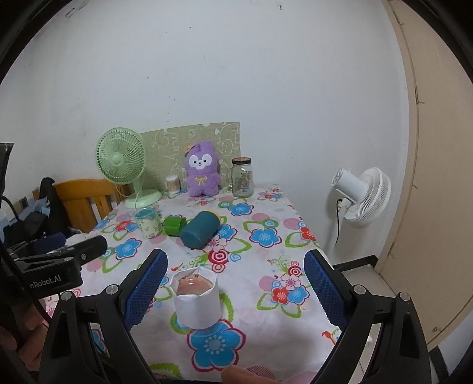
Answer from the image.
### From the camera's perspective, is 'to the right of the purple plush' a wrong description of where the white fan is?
no

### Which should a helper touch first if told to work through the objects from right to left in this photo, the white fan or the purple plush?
the white fan

